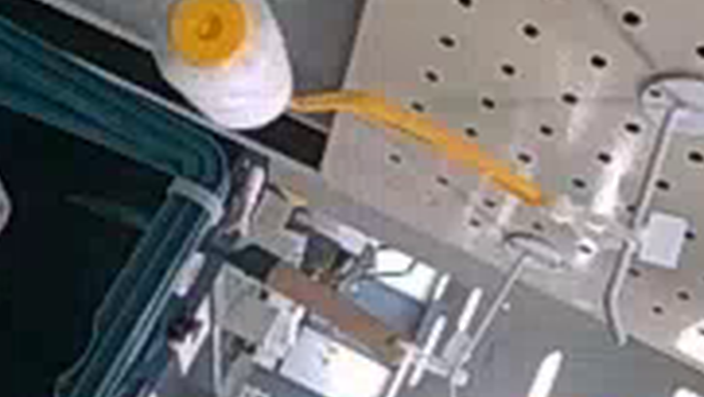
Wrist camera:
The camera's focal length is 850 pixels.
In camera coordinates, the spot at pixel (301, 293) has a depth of 47.6 centimetres.
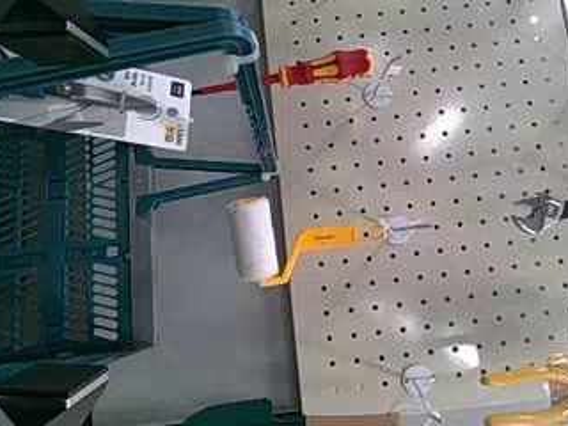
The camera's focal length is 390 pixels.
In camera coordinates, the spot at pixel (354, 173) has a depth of 47.3 centimetres.
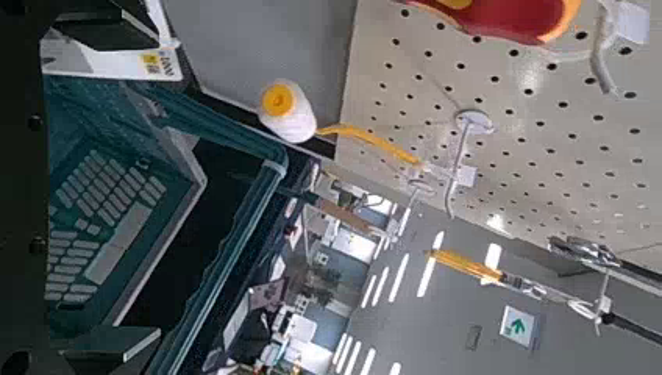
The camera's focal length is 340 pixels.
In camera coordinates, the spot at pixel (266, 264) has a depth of 171.5 centimetres.
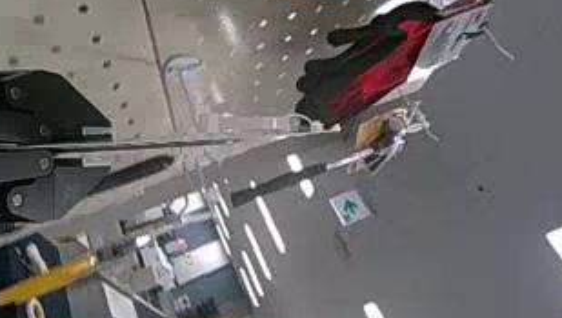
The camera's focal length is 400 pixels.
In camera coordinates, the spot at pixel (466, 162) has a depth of 184.2 centimetres.
